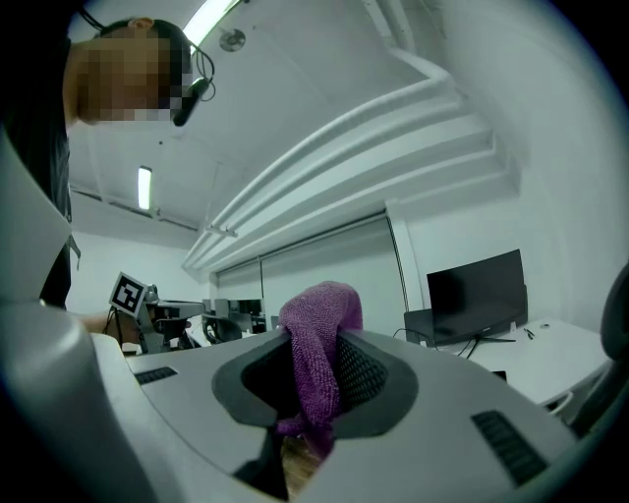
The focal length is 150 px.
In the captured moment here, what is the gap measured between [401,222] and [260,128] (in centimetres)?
213.9

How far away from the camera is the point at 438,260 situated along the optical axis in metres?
0.776

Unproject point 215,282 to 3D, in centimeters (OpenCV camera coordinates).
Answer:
(-232.7, 71.3, 295.2)

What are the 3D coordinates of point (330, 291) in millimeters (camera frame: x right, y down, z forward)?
(10, 30, 109)

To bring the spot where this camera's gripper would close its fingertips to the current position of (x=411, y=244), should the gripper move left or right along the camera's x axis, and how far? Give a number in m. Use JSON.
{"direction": "right", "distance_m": 0.625}

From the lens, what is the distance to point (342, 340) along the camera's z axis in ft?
0.289

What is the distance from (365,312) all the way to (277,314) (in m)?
1.121

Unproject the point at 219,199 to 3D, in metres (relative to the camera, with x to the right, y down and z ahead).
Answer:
(-2.180, -1.139, 2.845)

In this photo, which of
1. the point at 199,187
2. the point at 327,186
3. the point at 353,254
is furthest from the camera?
the point at 199,187

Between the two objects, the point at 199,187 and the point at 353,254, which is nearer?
the point at 353,254

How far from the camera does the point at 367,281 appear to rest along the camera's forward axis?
121.6cm

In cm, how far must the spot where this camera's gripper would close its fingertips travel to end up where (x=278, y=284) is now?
182.8

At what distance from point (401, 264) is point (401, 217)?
325 mm

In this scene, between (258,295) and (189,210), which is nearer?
(258,295)

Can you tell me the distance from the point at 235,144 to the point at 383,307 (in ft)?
9.191

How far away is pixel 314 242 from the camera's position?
1.592 meters

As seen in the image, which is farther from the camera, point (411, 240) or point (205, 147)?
point (205, 147)

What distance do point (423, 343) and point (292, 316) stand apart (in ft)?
3.321

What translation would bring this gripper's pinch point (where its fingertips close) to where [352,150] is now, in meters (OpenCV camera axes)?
(0.222, -0.684, 0.709)

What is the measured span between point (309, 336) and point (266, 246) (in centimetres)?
180.6

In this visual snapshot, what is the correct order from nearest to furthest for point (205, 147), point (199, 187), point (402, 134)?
point (402, 134) → point (205, 147) → point (199, 187)

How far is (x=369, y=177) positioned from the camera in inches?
42.08

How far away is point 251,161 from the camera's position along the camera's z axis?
6.956 feet

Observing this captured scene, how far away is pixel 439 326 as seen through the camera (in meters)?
0.547

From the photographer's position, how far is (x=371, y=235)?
1250 mm

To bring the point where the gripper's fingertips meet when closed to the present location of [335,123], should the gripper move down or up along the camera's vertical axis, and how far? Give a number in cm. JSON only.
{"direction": "up", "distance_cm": 74.0}

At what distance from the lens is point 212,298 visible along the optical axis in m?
2.784
